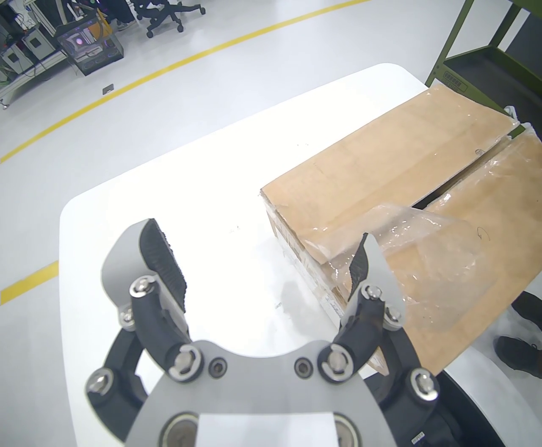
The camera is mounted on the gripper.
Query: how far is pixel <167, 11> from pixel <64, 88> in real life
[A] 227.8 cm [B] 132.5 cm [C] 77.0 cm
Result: [B] 132.5 cm
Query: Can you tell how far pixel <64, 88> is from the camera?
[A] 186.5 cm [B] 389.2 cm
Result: [A] 186.5 cm
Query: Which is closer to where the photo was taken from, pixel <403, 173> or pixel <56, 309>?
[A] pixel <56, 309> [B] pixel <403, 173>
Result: [B] pixel <403, 173>
